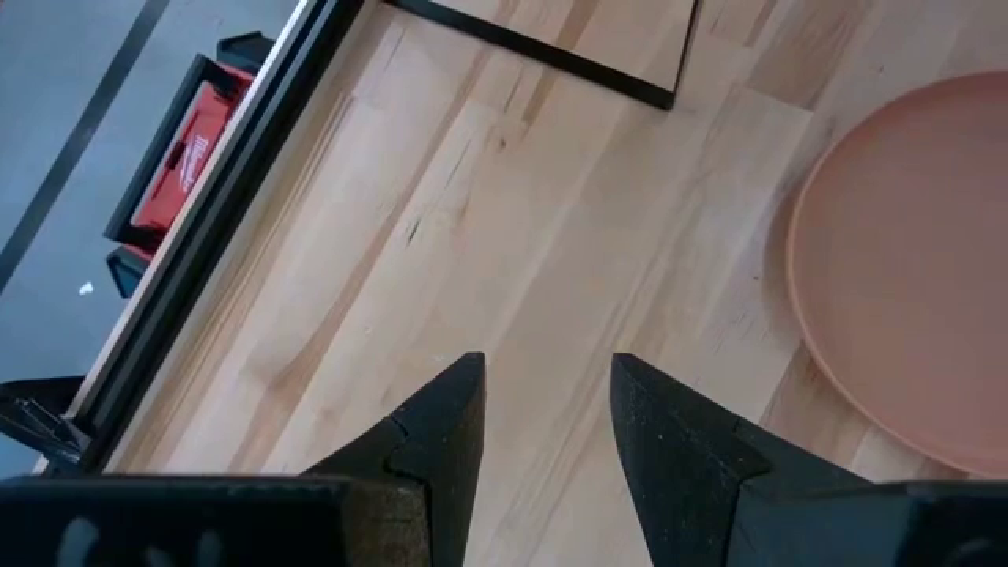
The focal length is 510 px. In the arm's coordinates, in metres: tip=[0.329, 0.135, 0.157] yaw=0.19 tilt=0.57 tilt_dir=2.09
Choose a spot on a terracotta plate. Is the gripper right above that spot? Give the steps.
Terracotta plate: pixel (898, 238)
Spot straight below the gripper: (592, 382)
Gap right in the image ≈ 0.154 m
Gap up in the image ≈ 0.069 m
Image right, in the arm's axes = (cos(yaw), sin(yaw)) = (cos(0.19), sin(0.19)) = (0.982, 0.189)
Image up, in the arm's axes = (-sin(yaw), cos(yaw)) = (-0.189, 0.982)
Move = gap right * image right + gap up * image up = 0.154 * (0.982, 0.189) + 0.069 * (-0.189, 0.982) = (0.138, 0.097) m
Target = tip + move = (0.329, 0.135) + (0.138, 0.097) = (0.467, 0.232) m
Distance to move = sqrt(0.138^2 + 0.097^2) = 0.169 m
Lined up (within 0.02 m)? 0.169 >= 0.02, so no
